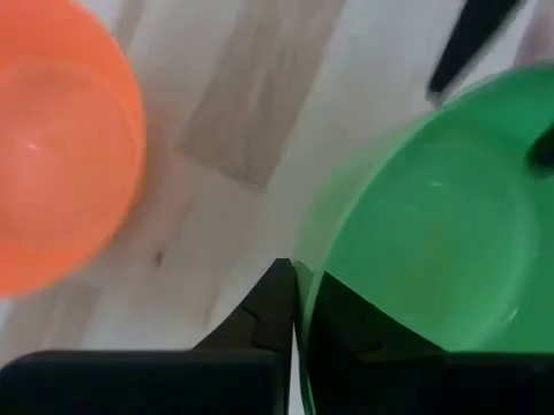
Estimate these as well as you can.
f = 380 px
does the camera sit more than 4 in from the bright green mini bowl located at (442, 231)
True or false?
Answer: True
If I'm looking through this camera, how far away is the spot at pixel (164, 272)?
Answer: Approximately 6.8 in.
In this picture, how far from the camera is the spot at pixel (36, 58)?
Answer: The spot at pixel (36, 58) sits about 6.7 in away.
Camera distance of the spot at pixel (64, 303)?
Answer: Maybe 6.6 in.
